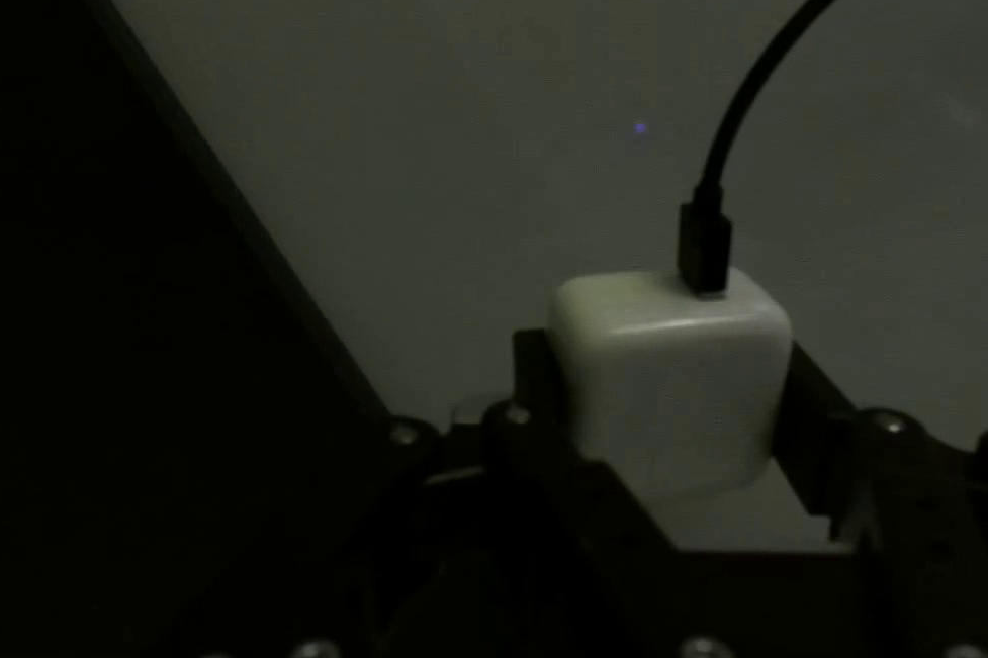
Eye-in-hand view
What is the longest measurement of the black connector seen at (705, 226), in inches? Leave out the unit. -> 0.8
Set the gripper width for the black connector seen at (705, 226): how wide is it, in inches? Leave out the unit. -> 0.4
How much distance separates the camera from the black connector seen at (705, 226), in inches? Leave out the unit. -> 5.7
